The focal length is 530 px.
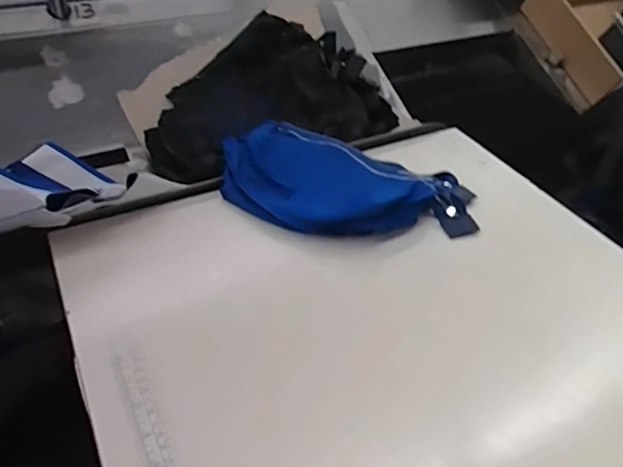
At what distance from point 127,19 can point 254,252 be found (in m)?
0.476

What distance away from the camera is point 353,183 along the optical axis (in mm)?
614

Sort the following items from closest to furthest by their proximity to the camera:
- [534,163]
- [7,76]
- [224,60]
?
[7,76] → [224,60] → [534,163]

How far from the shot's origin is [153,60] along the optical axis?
2.456ft

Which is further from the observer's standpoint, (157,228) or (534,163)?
(534,163)

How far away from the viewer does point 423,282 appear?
1.875 ft

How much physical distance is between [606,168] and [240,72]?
1004mm

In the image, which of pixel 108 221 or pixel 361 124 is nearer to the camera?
pixel 108 221

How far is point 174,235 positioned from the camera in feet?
1.756

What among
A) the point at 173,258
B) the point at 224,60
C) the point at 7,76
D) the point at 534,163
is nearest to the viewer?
the point at 173,258

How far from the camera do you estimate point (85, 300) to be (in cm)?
48.5

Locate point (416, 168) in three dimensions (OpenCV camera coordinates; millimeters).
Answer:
(134, -83, 677)

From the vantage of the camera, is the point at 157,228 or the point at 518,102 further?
the point at 518,102

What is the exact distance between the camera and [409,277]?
22.39 inches

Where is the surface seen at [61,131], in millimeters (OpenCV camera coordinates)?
(-322, -132, 676)

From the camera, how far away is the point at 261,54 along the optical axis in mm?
772

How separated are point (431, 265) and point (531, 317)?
12.4 cm

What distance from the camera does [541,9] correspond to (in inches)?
42.10

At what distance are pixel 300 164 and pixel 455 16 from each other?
0.694 m

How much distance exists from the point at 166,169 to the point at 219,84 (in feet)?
0.600

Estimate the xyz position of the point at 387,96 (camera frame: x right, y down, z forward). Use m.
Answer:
(0.129, -0.232, 0.890)

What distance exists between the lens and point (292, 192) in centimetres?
59.0

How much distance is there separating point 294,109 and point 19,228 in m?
0.344
